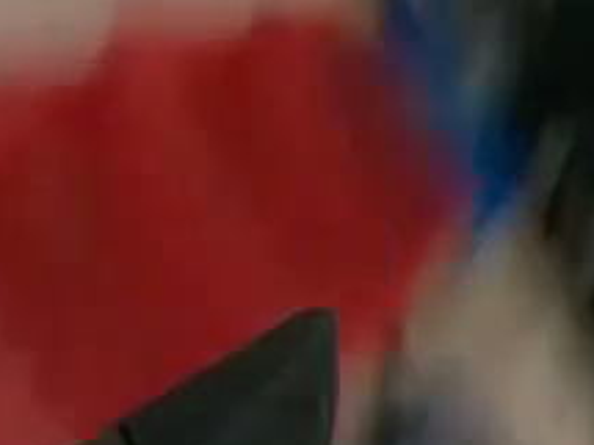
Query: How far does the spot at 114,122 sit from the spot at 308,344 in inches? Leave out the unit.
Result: 9.3
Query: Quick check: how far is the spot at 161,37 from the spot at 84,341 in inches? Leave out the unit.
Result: 4.6
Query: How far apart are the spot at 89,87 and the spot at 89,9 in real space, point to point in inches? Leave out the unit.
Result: 2.0
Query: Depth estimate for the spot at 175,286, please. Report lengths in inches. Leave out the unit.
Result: 12.3
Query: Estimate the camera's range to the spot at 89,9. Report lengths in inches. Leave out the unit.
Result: 13.9
